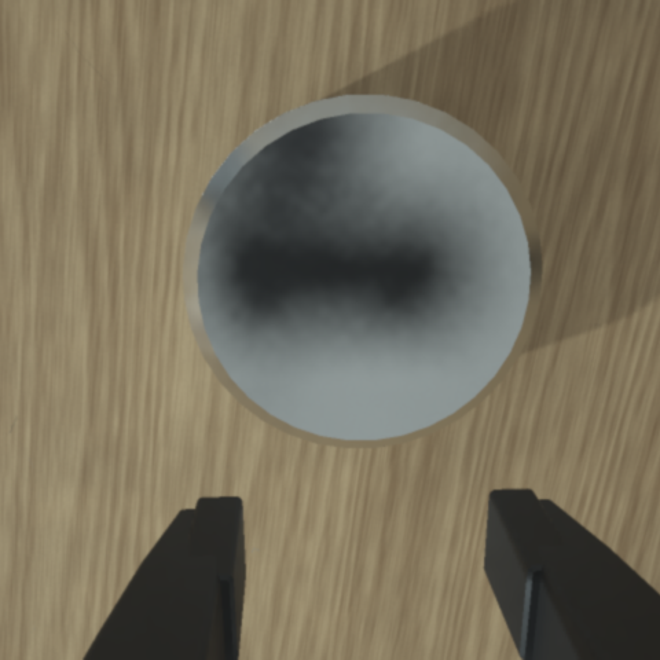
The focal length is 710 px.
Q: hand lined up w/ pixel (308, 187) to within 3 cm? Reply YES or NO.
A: NO
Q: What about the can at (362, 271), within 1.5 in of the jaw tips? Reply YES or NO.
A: NO
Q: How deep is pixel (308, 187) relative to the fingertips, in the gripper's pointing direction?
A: ~2.7 in
